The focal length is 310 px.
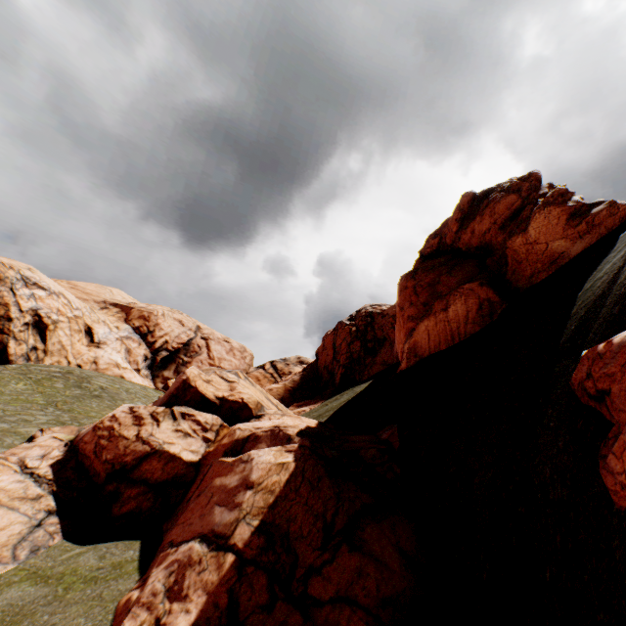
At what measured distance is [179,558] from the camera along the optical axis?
777cm

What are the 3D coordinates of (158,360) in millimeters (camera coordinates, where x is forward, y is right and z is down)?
(54969, -27055, 8331)

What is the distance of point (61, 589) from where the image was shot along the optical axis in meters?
8.55

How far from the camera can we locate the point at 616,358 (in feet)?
16.0

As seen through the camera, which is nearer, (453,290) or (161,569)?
(161,569)

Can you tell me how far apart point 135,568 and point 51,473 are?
624 centimetres

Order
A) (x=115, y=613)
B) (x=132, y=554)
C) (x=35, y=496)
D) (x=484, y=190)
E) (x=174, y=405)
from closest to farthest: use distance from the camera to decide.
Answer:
(x=115, y=613) → (x=132, y=554) → (x=35, y=496) → (x=174, y=405) → (x=484, y=190)

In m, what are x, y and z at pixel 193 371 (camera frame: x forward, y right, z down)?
(18.22, -6.97, 3.39)

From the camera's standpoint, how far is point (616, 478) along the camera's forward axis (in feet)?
14.0

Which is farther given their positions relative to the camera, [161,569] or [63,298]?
[63,298]

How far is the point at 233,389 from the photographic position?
1925 centimetres

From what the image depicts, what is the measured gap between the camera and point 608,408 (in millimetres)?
4969

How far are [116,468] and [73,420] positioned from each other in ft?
41.7

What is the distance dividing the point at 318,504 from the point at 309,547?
42.8 inches

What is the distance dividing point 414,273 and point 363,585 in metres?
15.9

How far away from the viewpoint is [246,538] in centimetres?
782

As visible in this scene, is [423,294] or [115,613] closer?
[115,613]

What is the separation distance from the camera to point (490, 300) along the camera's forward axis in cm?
1523

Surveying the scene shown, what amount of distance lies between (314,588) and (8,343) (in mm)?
39777

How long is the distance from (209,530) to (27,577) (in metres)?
5.78

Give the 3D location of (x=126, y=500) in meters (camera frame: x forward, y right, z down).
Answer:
(12.22, -7.27, 7.31)

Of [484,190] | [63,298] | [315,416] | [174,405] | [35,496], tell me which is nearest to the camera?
[35,496]

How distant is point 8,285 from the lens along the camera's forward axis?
33.6m
